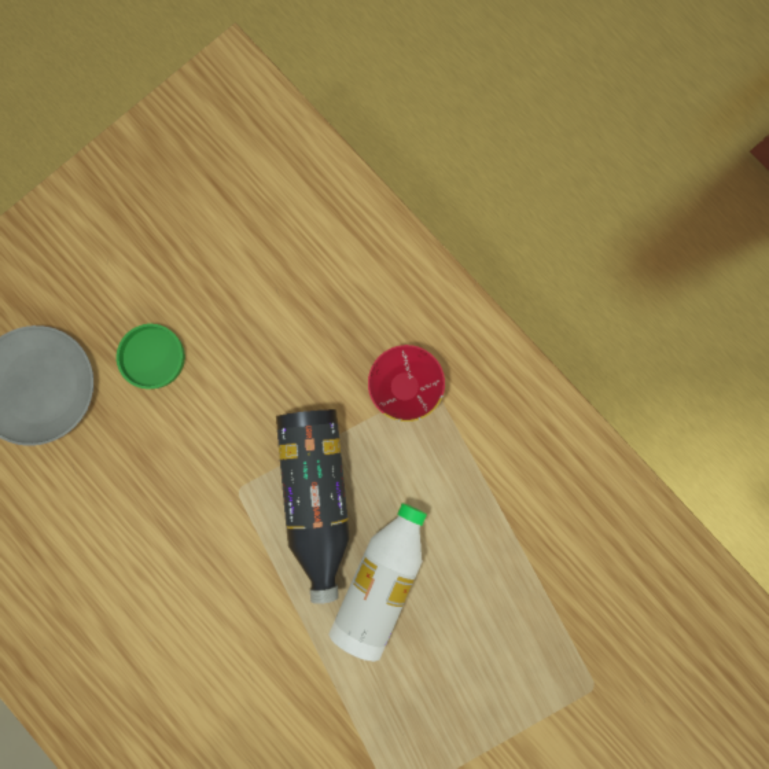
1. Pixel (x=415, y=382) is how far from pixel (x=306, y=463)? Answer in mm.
~160 millimetres
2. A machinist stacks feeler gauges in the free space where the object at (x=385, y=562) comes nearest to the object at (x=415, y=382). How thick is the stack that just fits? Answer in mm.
~88 millimetres
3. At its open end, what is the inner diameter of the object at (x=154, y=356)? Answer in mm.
~69 millimetres
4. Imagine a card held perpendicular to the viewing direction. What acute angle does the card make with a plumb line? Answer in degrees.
~85°
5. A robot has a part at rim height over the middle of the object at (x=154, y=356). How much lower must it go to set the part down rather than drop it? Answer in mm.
~10 millimetres
